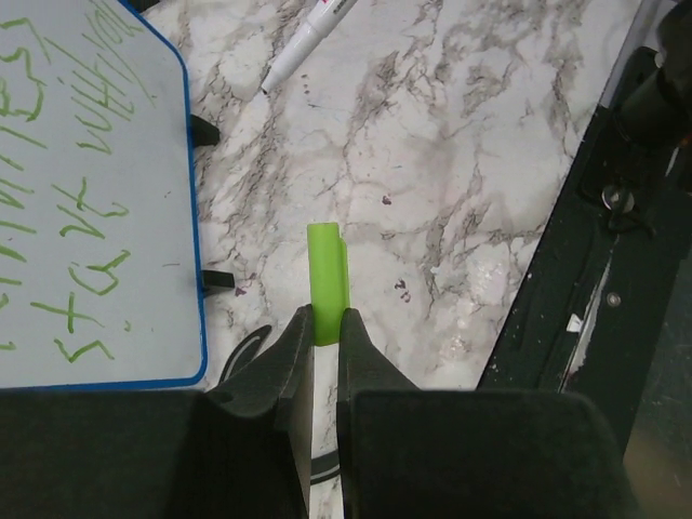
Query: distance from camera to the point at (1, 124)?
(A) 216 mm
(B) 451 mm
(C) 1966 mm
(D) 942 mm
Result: (A)
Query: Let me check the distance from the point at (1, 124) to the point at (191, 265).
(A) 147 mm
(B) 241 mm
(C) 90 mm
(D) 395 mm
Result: (A)
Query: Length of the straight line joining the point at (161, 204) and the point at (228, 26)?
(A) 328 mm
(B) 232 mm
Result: (B)
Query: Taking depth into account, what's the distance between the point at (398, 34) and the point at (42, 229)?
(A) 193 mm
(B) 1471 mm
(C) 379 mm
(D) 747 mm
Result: (C)
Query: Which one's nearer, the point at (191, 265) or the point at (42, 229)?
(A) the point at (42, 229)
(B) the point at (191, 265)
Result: (A)
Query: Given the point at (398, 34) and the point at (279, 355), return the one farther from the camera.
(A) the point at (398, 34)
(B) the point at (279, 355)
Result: (A)
